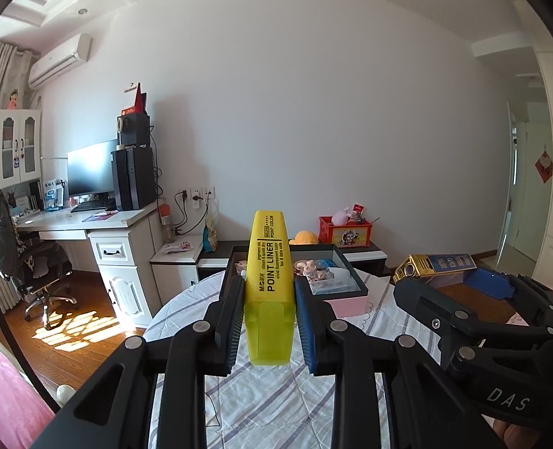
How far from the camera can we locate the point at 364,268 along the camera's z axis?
1383 millimetres

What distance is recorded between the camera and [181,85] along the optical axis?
4.178 feet

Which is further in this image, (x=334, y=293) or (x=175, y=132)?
(x=175, y=132)

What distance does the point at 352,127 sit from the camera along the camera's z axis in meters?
1.481

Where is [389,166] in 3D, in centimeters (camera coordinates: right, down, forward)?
(88.3, -45.0, 158.4)

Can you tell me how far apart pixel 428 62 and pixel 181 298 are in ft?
8.149

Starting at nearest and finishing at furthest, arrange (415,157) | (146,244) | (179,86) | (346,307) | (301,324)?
(301,324), (346,307), (146,244), (179,86), (415,157)

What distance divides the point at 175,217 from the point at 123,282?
61.1 cm

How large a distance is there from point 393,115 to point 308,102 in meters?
0.704

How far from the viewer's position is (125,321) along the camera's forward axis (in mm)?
1149

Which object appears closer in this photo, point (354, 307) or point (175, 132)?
point (354, 307)

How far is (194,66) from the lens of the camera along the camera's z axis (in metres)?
1.244

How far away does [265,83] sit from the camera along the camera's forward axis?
1340 mm

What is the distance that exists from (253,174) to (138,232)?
831 millimetres

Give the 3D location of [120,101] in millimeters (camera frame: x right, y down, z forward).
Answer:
(-1168, -939, 1232)

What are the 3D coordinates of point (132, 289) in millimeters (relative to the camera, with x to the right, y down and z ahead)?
(-824, 374, 1081)

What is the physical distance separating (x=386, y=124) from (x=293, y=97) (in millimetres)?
755

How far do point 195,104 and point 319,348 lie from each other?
1.623 meters

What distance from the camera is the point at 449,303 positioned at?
0.260 feet

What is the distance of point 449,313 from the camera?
7.6 centimetres

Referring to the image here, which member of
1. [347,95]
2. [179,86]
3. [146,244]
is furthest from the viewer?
[347,95]

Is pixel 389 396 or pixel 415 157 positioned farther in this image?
pixel 415 157

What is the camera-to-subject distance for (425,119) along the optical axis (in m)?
1.498
